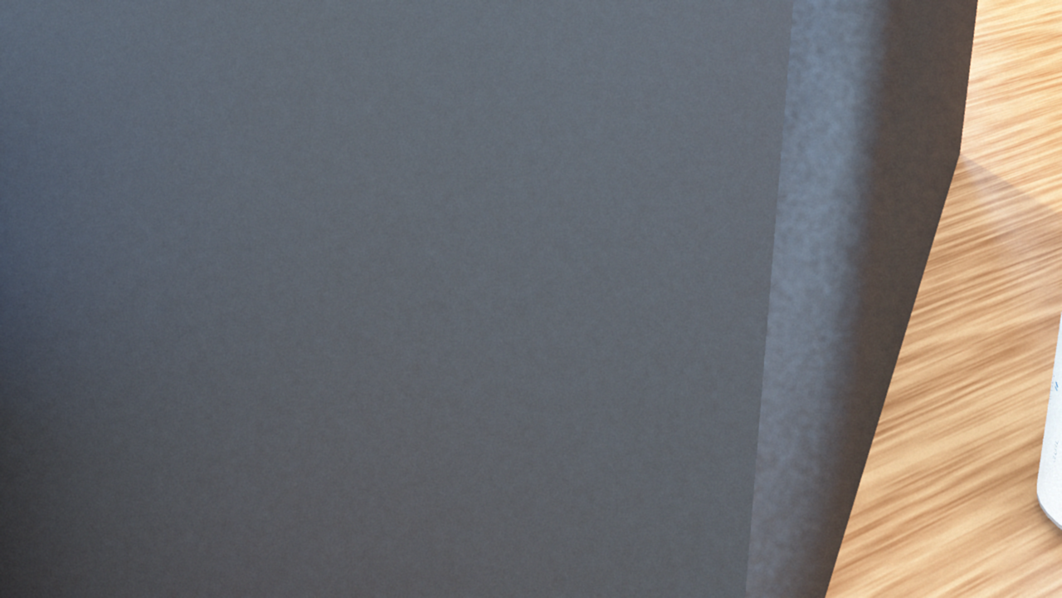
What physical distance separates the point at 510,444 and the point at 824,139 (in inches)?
2.60

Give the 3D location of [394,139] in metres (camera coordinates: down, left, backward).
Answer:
(-0.022, 0.019, -0.275)

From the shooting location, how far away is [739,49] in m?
0.256

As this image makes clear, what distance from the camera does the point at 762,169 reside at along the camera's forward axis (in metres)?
0.262

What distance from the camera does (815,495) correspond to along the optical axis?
36.3 cm

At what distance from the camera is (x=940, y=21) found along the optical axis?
498 mm

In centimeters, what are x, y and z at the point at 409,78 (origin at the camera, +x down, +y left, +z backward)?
(-2.9, 1.6, -27.1)

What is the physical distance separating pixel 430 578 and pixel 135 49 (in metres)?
0.088

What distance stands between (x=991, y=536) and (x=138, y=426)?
0.206 metres

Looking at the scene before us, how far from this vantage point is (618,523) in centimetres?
28.8

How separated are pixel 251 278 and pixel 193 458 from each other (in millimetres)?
32

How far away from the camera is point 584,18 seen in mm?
261

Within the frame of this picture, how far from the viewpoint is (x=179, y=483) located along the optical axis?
307 mm

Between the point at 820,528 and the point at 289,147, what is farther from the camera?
the point at 820,528

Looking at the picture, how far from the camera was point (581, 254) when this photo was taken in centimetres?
27.3

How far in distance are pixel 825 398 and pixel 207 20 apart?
137 mm

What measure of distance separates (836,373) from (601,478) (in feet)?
0.314

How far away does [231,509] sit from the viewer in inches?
12.05

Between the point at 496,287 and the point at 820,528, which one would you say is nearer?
the point at 496,287

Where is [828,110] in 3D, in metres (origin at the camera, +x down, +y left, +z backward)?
(-0.028, -0.044, -0.302)
